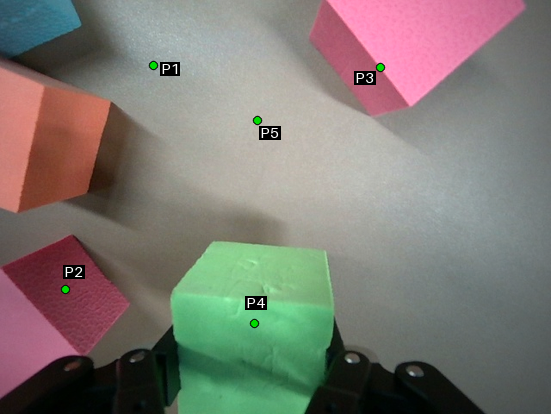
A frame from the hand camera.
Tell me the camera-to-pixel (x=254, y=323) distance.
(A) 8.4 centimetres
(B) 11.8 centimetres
B
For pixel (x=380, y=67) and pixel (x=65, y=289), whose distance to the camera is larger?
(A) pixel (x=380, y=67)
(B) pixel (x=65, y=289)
B
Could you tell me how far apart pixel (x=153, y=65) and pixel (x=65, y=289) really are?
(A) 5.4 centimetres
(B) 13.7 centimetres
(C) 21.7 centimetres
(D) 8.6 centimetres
B
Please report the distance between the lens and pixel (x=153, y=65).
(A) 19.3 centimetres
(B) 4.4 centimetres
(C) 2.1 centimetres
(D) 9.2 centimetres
A
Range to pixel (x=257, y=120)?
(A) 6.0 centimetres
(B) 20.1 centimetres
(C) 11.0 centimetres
B
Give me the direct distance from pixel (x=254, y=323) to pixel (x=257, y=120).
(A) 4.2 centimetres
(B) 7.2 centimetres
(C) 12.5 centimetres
C
